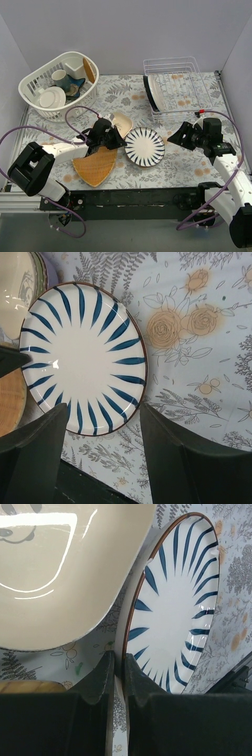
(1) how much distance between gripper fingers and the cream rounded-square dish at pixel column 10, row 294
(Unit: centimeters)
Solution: 32.9
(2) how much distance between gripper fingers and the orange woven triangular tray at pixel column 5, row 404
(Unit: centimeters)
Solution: 39.7
